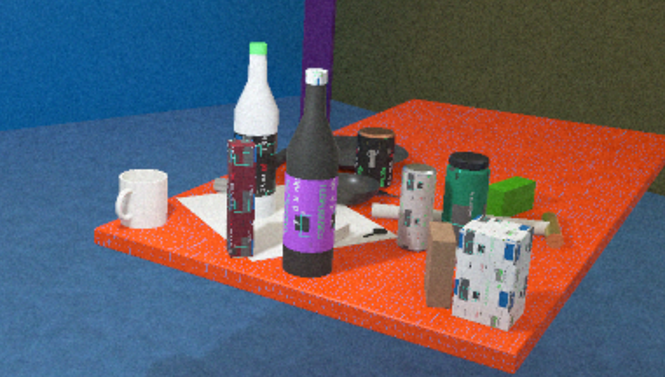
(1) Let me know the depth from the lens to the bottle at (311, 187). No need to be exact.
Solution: 4 ft
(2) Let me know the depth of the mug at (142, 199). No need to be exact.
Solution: 5 ft
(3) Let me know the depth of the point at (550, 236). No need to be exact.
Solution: 5 ft
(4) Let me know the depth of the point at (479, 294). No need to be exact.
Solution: 4 ft
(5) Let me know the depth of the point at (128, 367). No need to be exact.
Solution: 7 ft
